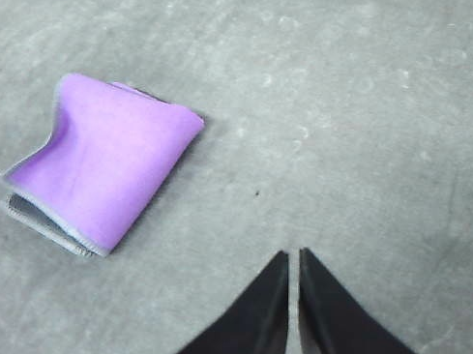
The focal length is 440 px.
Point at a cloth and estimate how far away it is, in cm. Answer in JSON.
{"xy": [103, 162], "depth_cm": 34.8}
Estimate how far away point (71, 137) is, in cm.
36.1
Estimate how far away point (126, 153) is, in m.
0.34
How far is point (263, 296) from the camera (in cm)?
9.6
